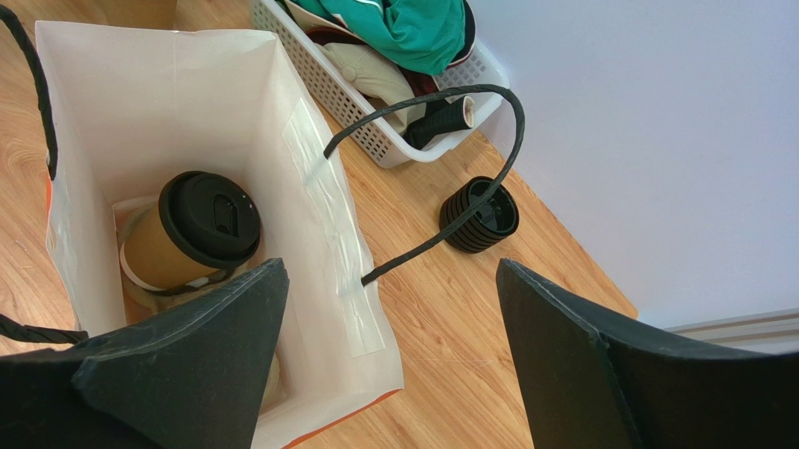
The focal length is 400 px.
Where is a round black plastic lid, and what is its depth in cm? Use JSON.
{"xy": [206, 207], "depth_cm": 32.1}
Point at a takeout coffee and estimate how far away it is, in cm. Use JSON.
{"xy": [195, 237], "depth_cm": 30.9}
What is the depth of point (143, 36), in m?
0.20
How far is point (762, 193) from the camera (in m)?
0.50
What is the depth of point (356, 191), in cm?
53.8
